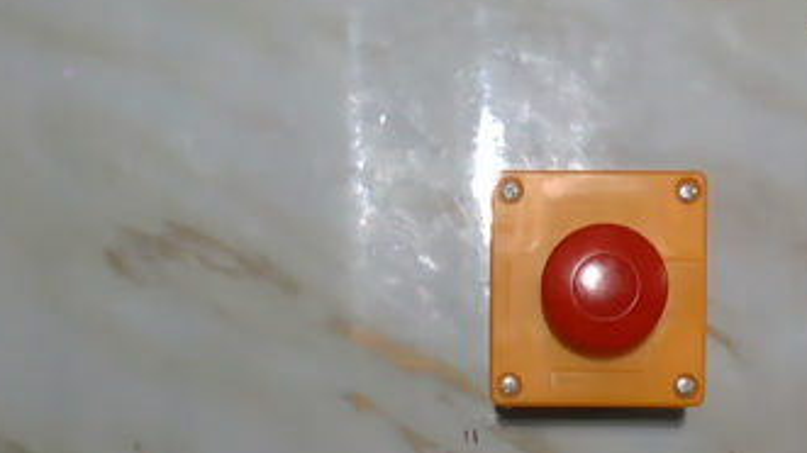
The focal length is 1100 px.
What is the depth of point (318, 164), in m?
0.430
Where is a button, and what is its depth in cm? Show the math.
Pixel: (603, 276)
Edges: (604, 225), (604, 354)
Apparent size = 354 - 225 = 129 px
True size ≈ 4.1 cm
Depth = focal length · true size / apparent size = 1100 · 4.1 / 129 = 35.0 cm
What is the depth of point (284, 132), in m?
0.429
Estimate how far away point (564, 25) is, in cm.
42.8
